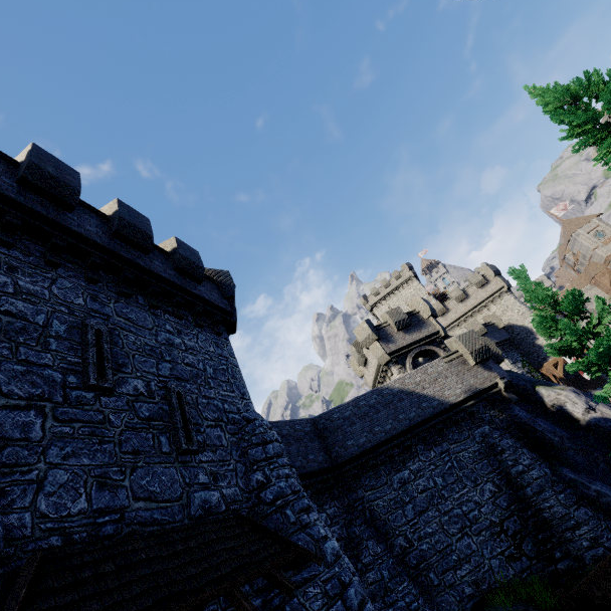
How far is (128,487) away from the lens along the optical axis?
6215 mm

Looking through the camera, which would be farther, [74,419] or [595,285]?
[595,285]

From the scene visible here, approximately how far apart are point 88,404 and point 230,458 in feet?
13.2

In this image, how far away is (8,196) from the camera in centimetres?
794

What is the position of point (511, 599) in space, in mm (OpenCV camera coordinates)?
(7385, 10556, 11412)

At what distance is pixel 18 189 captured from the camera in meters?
8.46

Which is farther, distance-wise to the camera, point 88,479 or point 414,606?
point 414,606

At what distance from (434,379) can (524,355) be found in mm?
25864

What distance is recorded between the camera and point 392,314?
83.3 ft

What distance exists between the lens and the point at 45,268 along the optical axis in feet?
26.6

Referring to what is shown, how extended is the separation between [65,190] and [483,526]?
66.5ft

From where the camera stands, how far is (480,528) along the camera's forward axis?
14.0 meters

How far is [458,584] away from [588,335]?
11712 millimetres

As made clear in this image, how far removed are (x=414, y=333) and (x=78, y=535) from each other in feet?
75.9

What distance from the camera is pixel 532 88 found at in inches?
824

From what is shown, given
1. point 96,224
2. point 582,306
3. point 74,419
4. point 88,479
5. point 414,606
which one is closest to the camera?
point 88,479

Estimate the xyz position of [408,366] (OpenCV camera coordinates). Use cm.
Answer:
(751, 444, 2331)

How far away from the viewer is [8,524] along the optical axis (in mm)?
4556

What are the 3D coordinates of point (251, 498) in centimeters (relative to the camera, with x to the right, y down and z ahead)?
(-144, 521, 863)

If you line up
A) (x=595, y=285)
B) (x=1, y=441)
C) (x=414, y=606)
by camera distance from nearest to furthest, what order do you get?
1. (x=1, y=441)
2. (x=414, y=606)
3. (x=595, y=285)

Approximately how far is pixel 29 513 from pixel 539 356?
143ft

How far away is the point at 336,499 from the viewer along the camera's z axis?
14421 millimetres
